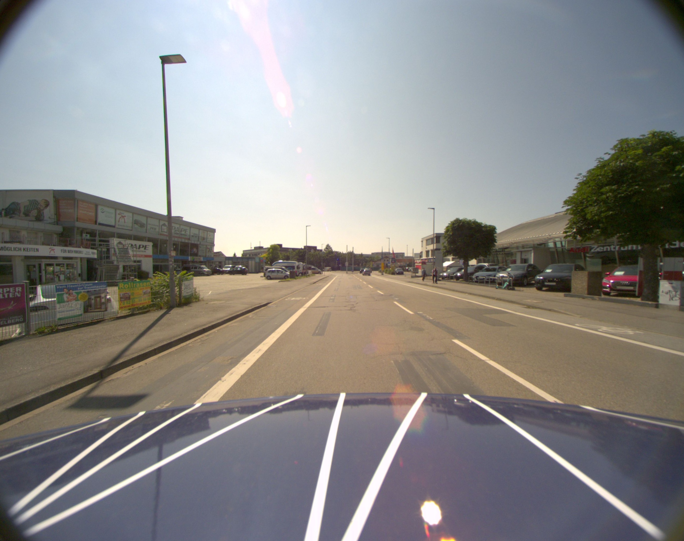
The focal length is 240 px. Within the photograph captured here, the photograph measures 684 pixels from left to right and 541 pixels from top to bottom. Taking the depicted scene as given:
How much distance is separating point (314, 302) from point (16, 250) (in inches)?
961

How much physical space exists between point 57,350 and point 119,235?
45424 millimetres

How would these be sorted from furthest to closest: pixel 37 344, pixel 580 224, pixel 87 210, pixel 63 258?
1. pixel 87 210
2. pixel 63 258
3. pixel 580 224
4. pixel 37 344

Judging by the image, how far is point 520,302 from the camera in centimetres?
1179

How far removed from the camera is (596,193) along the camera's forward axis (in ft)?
31.8

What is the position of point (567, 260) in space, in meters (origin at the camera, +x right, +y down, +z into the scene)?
(21.79, -1.22, 23.32)

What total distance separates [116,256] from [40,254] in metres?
13.2

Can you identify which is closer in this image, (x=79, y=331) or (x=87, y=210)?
(x=79, y=331)

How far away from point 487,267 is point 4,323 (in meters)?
28.0

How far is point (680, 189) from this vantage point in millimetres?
7970

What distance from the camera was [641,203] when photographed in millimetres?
8353

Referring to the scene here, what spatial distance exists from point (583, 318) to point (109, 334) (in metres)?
14.4

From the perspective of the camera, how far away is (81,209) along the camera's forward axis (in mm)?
28518

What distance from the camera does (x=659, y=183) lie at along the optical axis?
8346 mm

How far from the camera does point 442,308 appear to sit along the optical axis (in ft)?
32.6

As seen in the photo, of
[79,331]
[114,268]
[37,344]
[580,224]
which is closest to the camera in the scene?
[37,344]

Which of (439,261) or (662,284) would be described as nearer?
(662,284)

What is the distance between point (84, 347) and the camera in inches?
195

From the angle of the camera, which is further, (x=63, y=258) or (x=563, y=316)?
(x=63, y=258)

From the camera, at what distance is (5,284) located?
18.7 m

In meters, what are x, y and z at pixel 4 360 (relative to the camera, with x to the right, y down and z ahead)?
(-5.94, 1.52, 4.20)

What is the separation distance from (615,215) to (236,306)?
15445mm

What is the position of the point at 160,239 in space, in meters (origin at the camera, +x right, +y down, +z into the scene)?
(-33.70, -6.28, 44.33)
